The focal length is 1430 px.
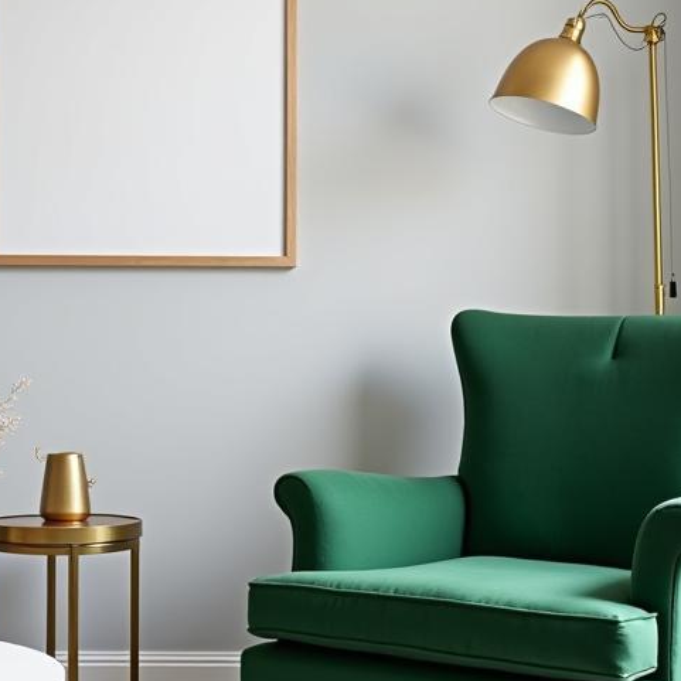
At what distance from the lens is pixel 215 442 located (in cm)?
363

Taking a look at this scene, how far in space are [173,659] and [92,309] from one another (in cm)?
91

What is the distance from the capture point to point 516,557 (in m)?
3.13

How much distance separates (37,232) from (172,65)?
542 mm

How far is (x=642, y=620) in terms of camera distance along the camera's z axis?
7.75 feet

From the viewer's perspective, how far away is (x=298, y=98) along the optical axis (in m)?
3.64

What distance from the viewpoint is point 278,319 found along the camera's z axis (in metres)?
3.65

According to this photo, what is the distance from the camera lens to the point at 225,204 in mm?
3621

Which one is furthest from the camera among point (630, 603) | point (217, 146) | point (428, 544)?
point (217, 146)

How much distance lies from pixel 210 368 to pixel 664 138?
1.30 metres

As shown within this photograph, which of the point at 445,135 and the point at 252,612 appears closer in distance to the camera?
the point at 252,612

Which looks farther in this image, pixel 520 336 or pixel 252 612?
pixel 520 336

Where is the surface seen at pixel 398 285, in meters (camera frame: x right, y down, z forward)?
(0.15, -0.14, 3.67)

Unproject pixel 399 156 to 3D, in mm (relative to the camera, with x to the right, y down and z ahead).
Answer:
(150, -469, 3671)

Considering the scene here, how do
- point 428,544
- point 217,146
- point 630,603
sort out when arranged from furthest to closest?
point 217,146
point 428,544
point 630,603

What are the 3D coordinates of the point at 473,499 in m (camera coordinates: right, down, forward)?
(0.30, 0.36, 3.24)

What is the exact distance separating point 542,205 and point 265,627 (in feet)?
4.89

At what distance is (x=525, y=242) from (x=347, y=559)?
1.19 meters

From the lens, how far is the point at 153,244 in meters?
3.60

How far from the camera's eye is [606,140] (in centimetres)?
369

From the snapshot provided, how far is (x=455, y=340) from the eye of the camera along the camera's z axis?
11.0 ft

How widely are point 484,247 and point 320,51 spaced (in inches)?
25.6
